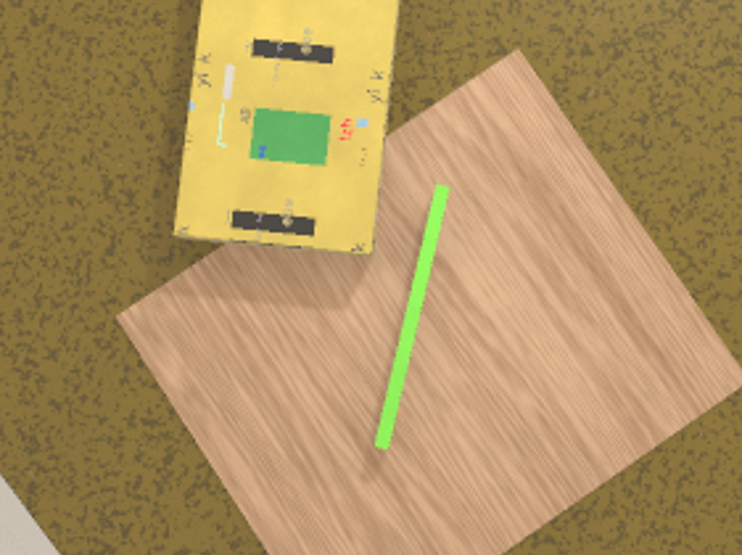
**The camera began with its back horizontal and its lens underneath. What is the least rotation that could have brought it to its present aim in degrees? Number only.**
4

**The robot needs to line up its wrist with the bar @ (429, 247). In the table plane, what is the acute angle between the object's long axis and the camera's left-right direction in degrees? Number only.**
77

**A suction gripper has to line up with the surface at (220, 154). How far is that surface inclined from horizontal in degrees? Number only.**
0

